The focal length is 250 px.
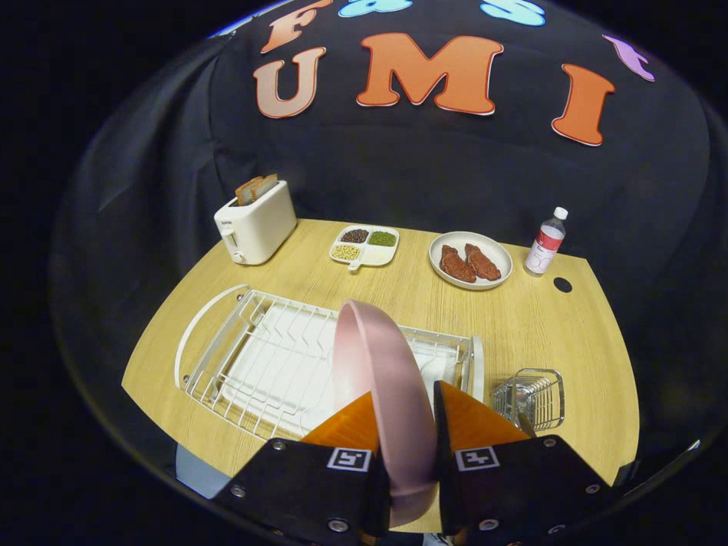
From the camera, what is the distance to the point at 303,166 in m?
0.727

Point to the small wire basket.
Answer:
(532,395)

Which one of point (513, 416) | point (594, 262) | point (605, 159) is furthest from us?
point (594, 262)

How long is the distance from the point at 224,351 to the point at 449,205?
2.209ft

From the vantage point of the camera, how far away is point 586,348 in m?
0.318

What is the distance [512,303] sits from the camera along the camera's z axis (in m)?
0.434

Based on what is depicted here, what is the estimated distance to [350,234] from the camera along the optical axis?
2.104 ft

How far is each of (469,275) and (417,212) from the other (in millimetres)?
309

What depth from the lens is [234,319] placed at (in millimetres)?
378

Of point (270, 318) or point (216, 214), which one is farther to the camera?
point (216, 214)

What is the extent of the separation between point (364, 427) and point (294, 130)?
2.736 ft

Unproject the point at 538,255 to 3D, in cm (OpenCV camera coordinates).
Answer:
(37.3, -4.8, 45.1)

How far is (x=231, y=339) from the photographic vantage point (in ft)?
1.361

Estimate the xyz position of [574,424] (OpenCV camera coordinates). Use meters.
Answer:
(0.315, 0.281, 0.217)

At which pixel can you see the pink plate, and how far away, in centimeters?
(383, 379), 9.4 centimeters

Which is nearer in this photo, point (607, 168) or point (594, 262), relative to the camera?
point (607, 168)

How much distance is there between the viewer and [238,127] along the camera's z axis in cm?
68.1

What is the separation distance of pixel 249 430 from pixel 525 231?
0.833 meters

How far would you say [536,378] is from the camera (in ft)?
0.827

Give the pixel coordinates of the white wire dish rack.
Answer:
(252, 364)
